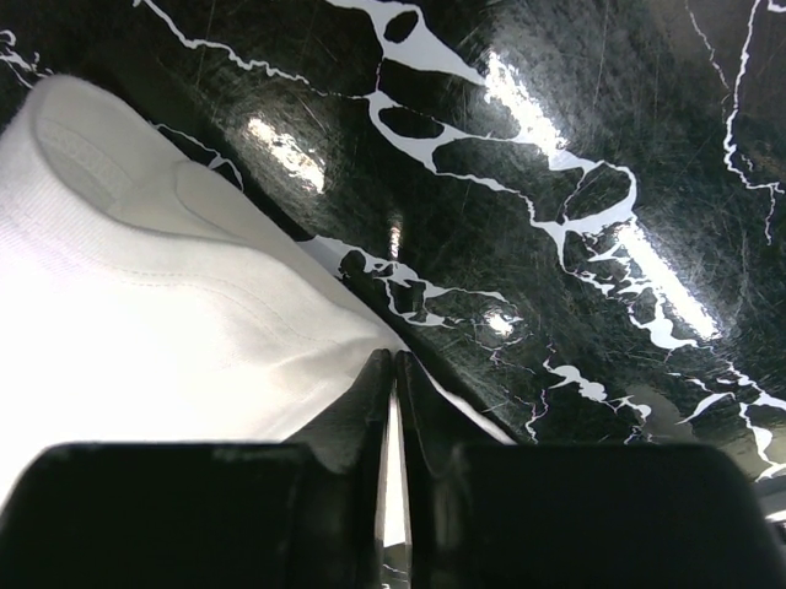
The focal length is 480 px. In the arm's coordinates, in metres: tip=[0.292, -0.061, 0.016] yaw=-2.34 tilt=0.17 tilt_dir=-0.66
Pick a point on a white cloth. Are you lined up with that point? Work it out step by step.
White cloth: pixel (165, 318)
Going straight down, the gripper lands at: (392, 356)
Gap right in the picture: about -0.063 m
Gap up in the picture: about 0.021 m
Picture right, in the arm's axes = (cos(yaw), sin(yaw)) = (cos(-2.34), sin(-2.34)) = (-0.696, -0.718)
Picture up, in the arm's axes = (-sin(yaw), cos(yaw)) = (0.718, -0.696)
Move = gap right * picture right + gap up * picture up = -0.063 * (-0.696, -0.718) + 0.021 * (0.718, -0.696) = (0.059, 0.031) m
New position = tip + move = (0.292, -0.061) + (0.059, 0.031) = (0.351, -0.030) m
Length of the move = sqrt(0.059^2 + 0.031^2) = 0.067 m
Lined up (within 0.02 m)? 0.067 >= 0.02, so no
